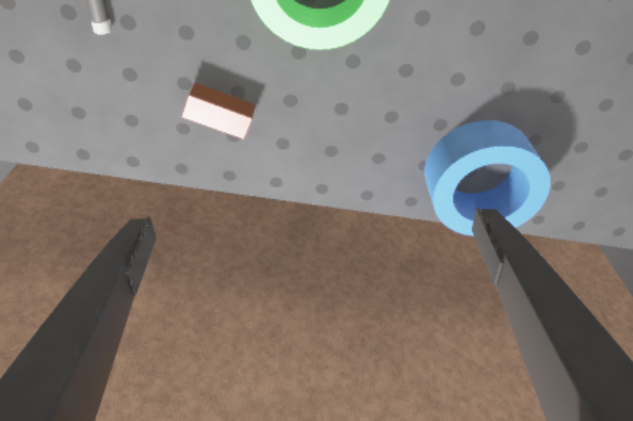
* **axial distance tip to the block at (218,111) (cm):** 29
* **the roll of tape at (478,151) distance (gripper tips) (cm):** 34
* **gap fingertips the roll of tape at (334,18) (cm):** 29
